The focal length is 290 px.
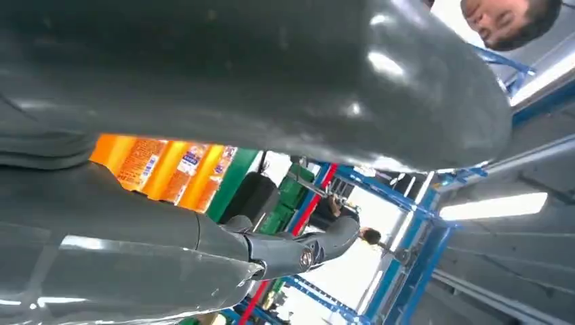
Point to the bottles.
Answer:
(169, 168)

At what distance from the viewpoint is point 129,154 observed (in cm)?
33.0

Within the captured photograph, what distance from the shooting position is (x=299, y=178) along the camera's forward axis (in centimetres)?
237.3
